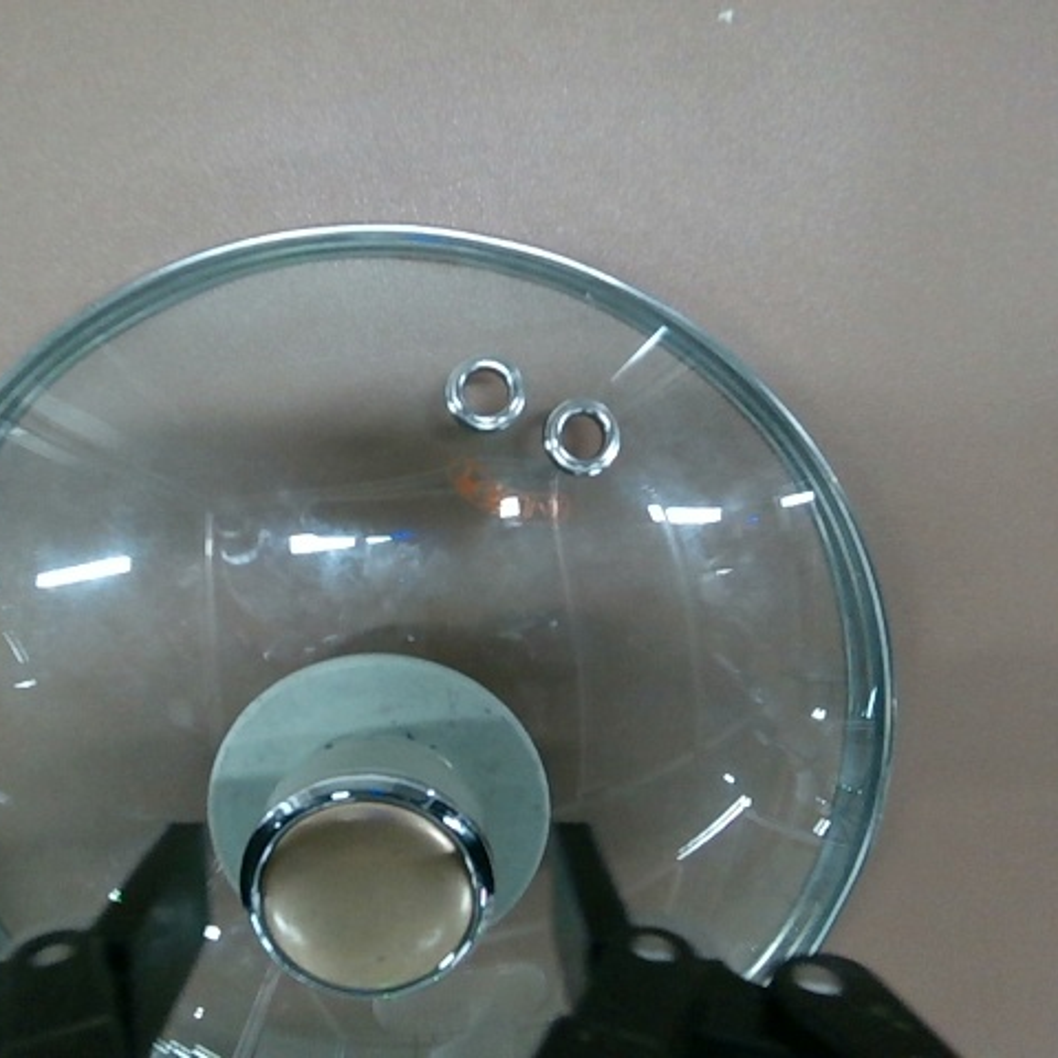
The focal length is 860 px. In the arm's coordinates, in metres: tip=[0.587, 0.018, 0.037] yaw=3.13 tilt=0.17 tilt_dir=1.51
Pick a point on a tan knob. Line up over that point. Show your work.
Tan knob: pixel (369, 893)
Where the gripper would land: (378, 861)
Gap right in the image ≈ 0.000 m
Gap up in the image ≈ 0.007 m (measured in the arm's xy plane; from this camera angle, the point appears below the landing spot)
Image right, in the arm's axes = (cos(yaw), sin(yaw)) = (cos(3.13), sin(3.13)) = (-1.000, 0.012)
Image up, in the arm's axes = (-sin(yaw), cos(yaw)) = (-0.012, -1.000)
Move = gap right × image right + gap up × image up = 0.000 × (-1.000, 0.012) + 0.007 × (-0.012, -1.000) = (0.000, -0.007) m
Target = tip + move = (0.587, 0.018) + (0.000, -0.007) = (0.587, 0.011) m
Length of the move = √(0.000² + (-0.007)²) = 0.007 m
Lined up before moving (within 0.02 m)? 0.007 < 0.02, so yes
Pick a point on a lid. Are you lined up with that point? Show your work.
Lid: pixel (384, 508)
Where the gripper would land: (378, 861)
Gap right in the image ≈ 0.001 m
Gap up in the image ≈ 0.059 m
Image right, in the arm's axes = (cos(yaw), sin(yaw)) = (cos(3.13), sin(3.13)) = (-1.000, 0.012)
Image up, in the arm's axes = (-sin(yaw), cos(yaw)) = (-0.012, -1.000)
Move = gap right × image right + gap up × image up = 0.001 × (-1.000, 0.012) + 0.059 × (-0.012, -1.000) = (-0.002, -0.059) m
Target = tip + move = (0.587, 0.018) + (-0.002, -0.059) = (0.585, -0.041) m
Length of the move = √((-0.002)² + (-0.059)²) = 0.059 m
Lined up (within 0.02 m)? 0.059 ≥ 0.02, so no
